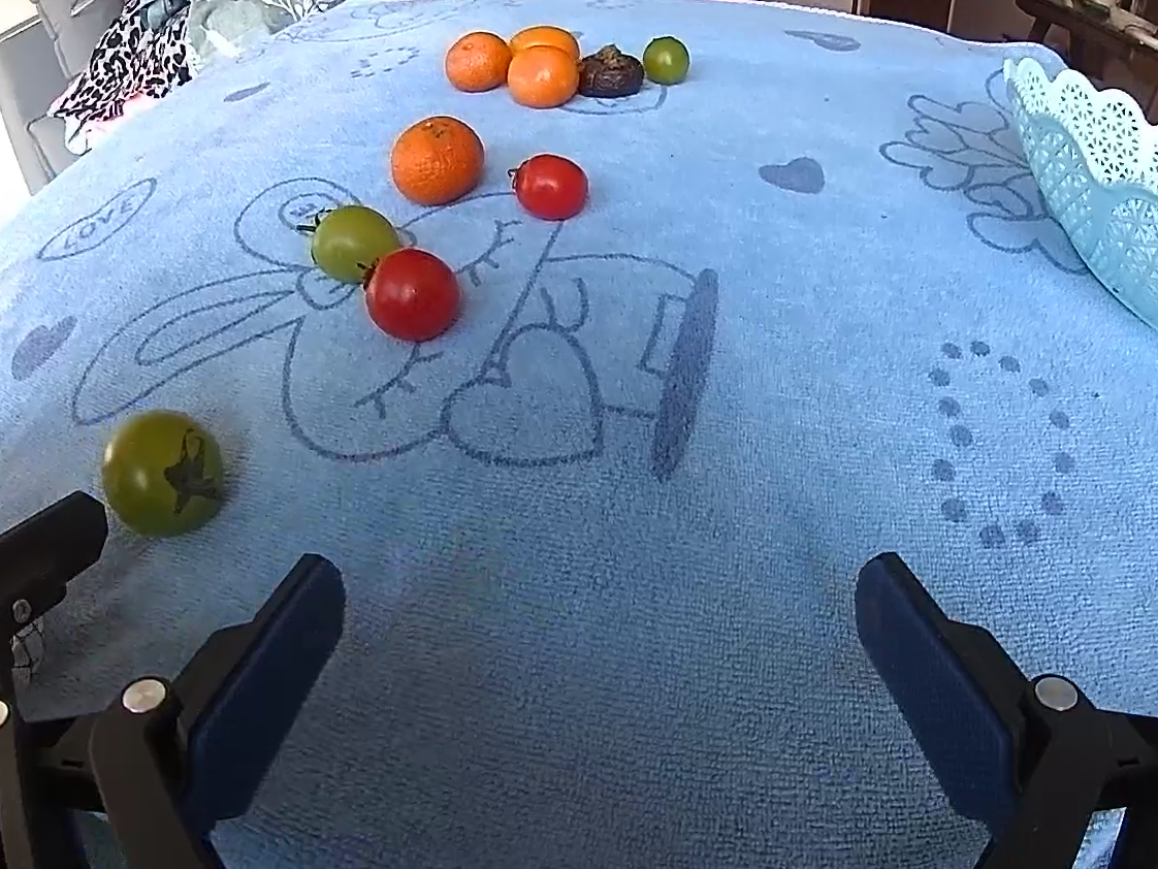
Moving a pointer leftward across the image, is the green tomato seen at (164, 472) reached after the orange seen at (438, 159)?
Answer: yes
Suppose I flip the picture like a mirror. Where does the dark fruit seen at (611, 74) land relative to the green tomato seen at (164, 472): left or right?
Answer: left
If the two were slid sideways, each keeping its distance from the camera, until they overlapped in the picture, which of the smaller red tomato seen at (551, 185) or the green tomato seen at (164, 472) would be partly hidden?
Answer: the smaller red tomato
